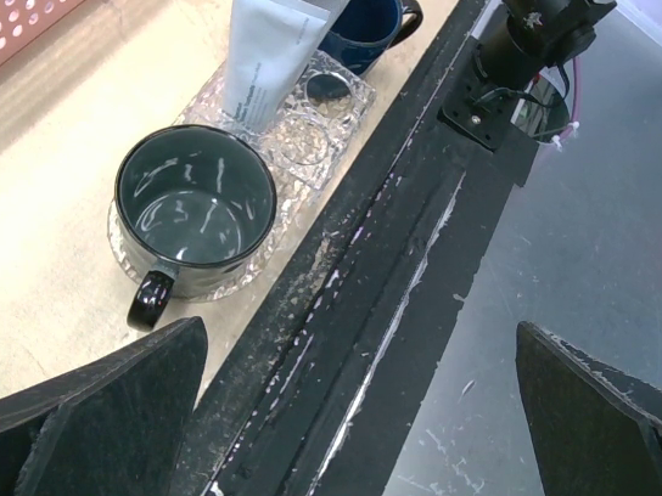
distance camera to the green mug at (194, 198) (inches) = 15.2
distance camera to the black rail at (362, 326) (inches) = 16.2
distance camera to point (370, 135) (inches) = 18.9
distance camera to point (247, 93) (inches) = 12.7
distance camera to point (146, 260) (inches) = 12.3
distance camera to point (561, 264) (inches) = 19.4
viewer distance to point (140, 264) (inches) = 13.1
